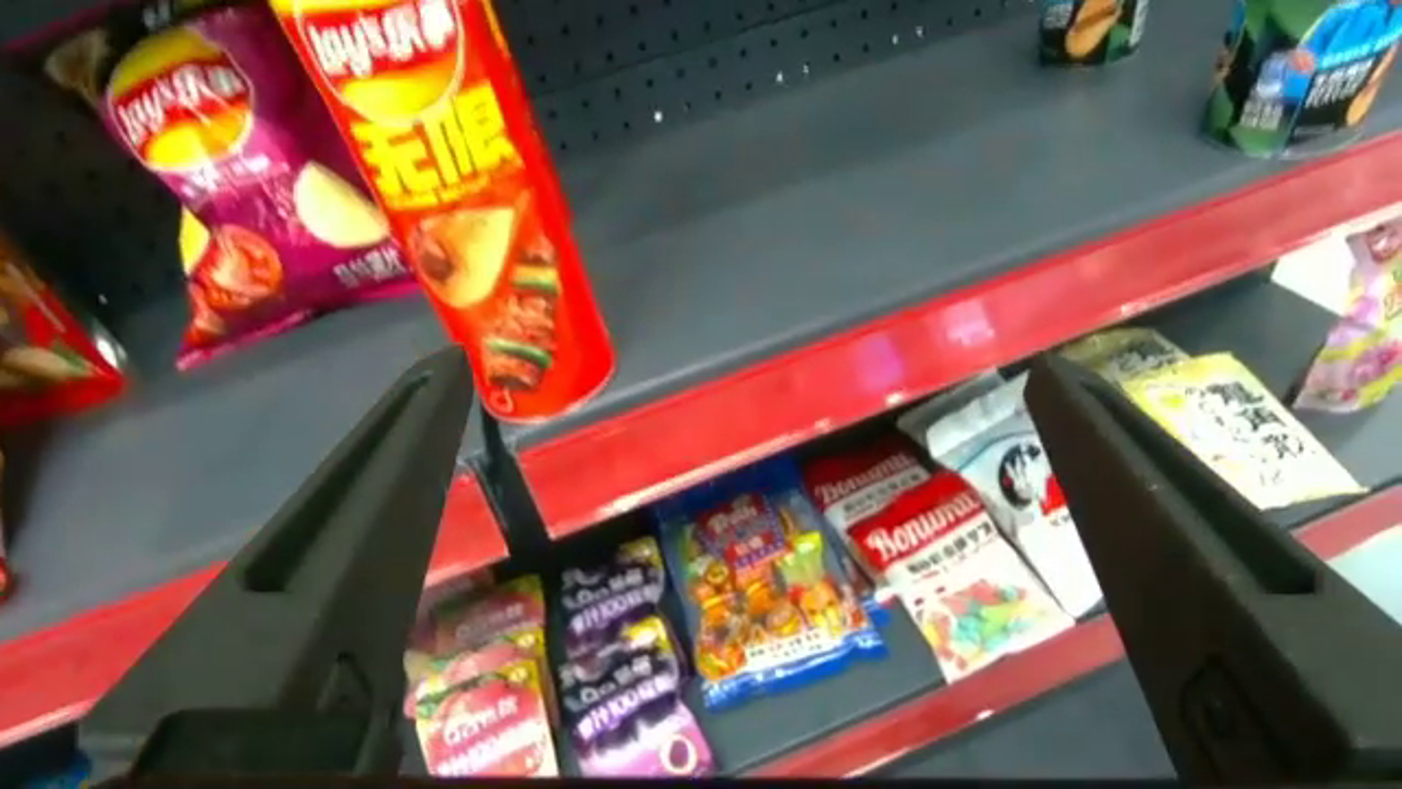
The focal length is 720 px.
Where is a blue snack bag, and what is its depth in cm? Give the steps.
Position in the image: (780, 625)
Edges: (684, 607), (835, 554)
Size in pixels = sqrt((835 - 684)^2 + (607 - 554)^2) = 160 px
Real size: about 15.0 cm
Depth = focal length * real size / size in pixels = 720 * 15.0 / 160 = 67.5 cm
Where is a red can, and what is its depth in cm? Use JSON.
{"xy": [406, 58], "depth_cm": 21.9}
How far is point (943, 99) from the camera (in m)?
0.482
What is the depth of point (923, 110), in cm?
47.4
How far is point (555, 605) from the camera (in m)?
0.719
